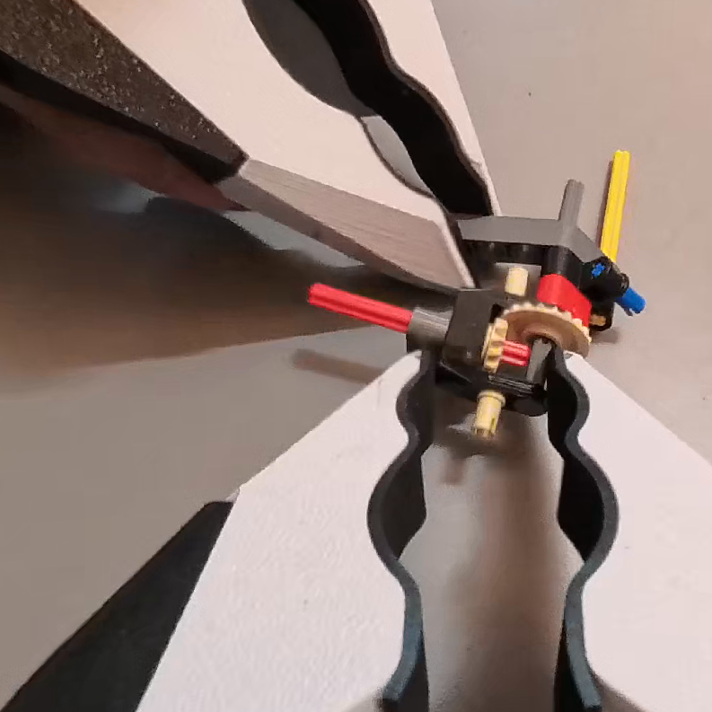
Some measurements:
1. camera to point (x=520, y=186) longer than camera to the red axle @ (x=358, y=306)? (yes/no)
Yes
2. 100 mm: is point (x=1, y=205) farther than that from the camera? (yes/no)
Yes
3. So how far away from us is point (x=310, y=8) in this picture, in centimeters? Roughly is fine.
16 cm
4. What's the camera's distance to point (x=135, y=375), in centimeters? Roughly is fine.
18 cm
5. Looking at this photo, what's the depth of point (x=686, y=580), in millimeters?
74 mm
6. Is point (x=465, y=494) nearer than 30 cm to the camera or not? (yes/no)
Yes
